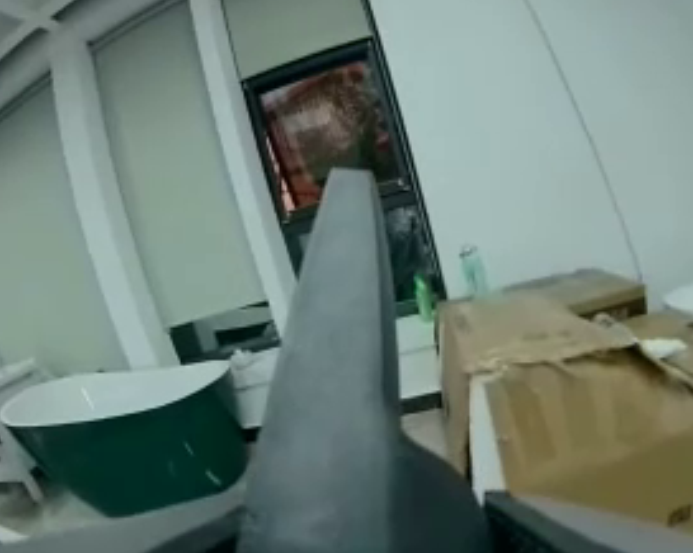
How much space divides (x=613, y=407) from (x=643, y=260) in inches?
51.74

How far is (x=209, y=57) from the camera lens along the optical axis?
5.656ft

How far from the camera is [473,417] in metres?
0.61

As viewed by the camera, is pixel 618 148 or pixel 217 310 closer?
pixel 618 148

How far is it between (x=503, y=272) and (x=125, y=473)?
1.89m

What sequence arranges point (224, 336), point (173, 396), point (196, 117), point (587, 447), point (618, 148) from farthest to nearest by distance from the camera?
point (224, 336), point (196, 117), point (173, 396), point (618, 148), point (587, 447)

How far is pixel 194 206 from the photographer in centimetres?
198.4

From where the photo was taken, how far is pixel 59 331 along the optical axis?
7.389 ft

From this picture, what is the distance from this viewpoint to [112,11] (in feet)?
5.91

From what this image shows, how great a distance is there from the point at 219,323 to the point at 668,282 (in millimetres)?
2560

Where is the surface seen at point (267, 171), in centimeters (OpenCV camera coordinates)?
(-40.9, -54.2, 195.2)

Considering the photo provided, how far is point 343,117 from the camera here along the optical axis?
6.243 ft

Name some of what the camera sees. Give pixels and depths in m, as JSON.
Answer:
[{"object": "dark nozzle", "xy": [333, 457], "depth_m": 0.077}]

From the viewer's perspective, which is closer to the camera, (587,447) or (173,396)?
(587,447)

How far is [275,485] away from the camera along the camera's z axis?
75 mm

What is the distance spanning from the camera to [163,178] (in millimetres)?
1998

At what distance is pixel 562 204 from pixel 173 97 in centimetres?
201.8

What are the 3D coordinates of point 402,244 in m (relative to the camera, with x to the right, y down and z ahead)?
(0.282, -0.163, 1.933)
